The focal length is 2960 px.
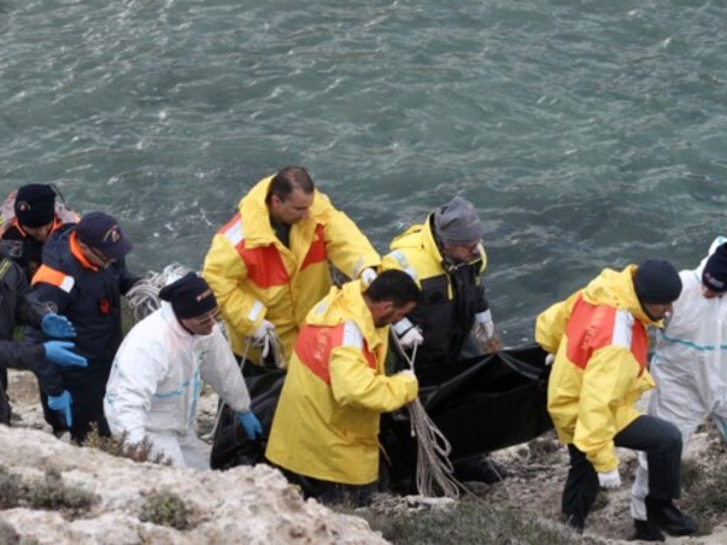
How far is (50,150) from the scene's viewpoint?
37854 millimetres

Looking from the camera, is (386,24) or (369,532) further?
(386,24)

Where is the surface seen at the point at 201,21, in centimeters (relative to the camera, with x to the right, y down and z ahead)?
(-234, -364, 4282)

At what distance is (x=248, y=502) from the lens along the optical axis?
12814mm

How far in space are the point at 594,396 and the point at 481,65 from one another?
2364cm

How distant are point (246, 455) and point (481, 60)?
2218cm

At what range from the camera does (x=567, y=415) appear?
17481 millimetres

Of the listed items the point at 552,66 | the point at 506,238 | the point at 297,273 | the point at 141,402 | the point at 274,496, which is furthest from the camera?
the point at 552,66

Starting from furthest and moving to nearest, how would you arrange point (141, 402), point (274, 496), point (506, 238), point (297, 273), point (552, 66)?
point (552, 66), point (506, 238), point (297, 273), point (141, 402), point (274, 496)

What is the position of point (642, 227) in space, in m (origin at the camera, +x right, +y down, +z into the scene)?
(3.19, -0.52, 33.90)

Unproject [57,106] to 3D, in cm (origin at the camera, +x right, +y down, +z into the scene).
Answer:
(-409, -221, 3948)

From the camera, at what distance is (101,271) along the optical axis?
59.6 ft

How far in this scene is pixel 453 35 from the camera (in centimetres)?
4150

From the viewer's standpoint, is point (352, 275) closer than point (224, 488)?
No

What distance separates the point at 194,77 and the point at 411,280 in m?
23.7

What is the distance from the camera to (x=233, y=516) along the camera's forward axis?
12634mm

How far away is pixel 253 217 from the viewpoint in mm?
18924

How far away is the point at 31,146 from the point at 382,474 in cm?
1985

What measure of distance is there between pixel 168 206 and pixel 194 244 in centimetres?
177

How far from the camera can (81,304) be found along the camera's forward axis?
18114 millimetres

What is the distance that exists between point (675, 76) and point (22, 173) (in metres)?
8.84

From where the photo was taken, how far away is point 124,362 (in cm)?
1614

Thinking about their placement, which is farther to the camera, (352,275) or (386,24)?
(386,24)
